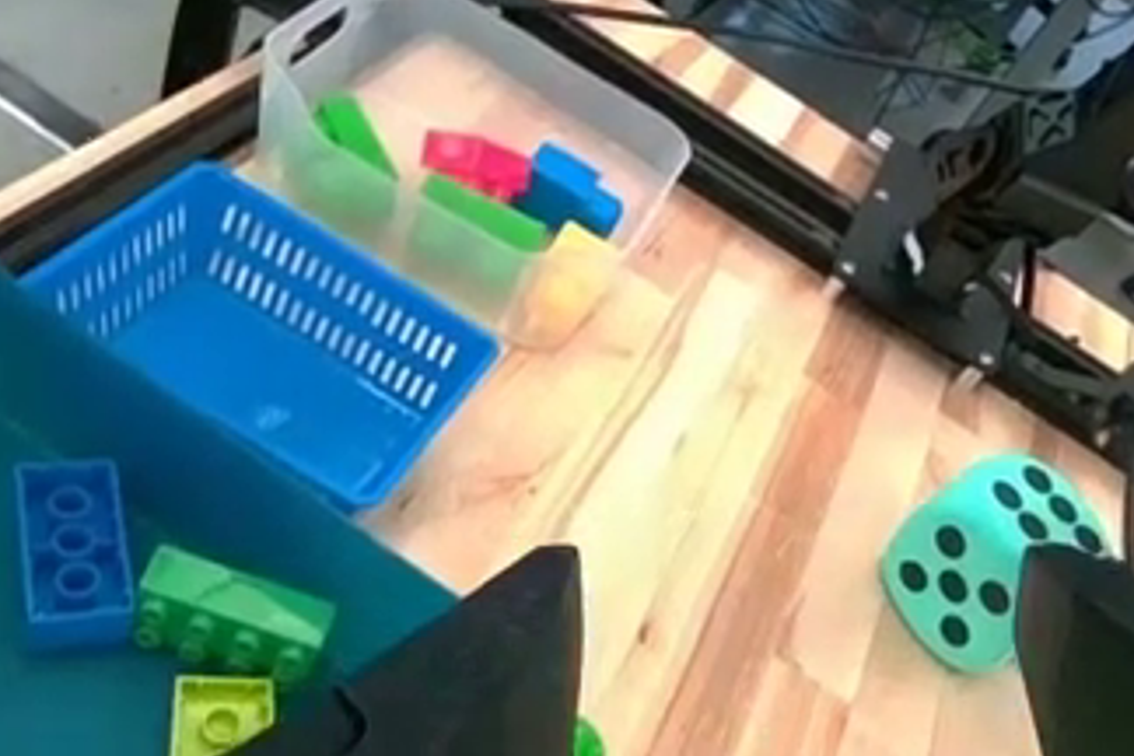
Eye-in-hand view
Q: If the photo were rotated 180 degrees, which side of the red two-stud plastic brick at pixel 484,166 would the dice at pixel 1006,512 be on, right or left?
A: left
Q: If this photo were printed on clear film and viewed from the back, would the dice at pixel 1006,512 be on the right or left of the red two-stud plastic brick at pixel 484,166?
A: left
